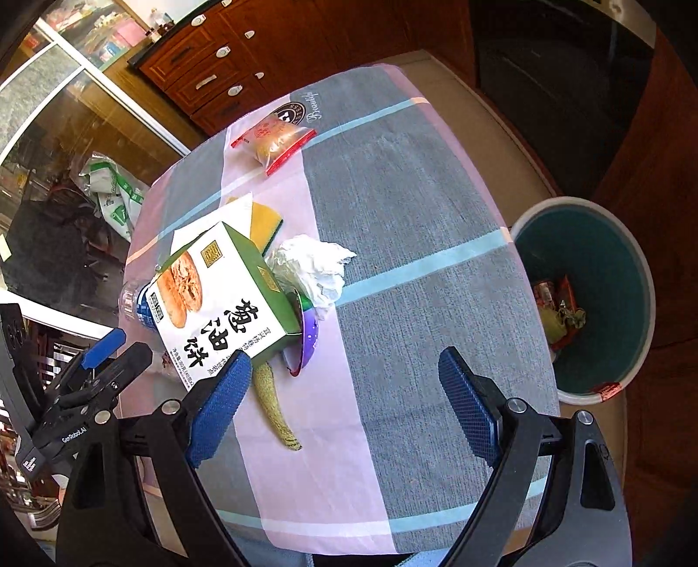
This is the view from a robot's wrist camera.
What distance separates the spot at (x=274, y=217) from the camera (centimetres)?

approx. 26.3 cm

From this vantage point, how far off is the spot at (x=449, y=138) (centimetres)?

approx. 24.0 cm

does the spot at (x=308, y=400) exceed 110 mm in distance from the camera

yes

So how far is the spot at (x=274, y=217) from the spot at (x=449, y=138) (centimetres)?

approx. 20.2 cm

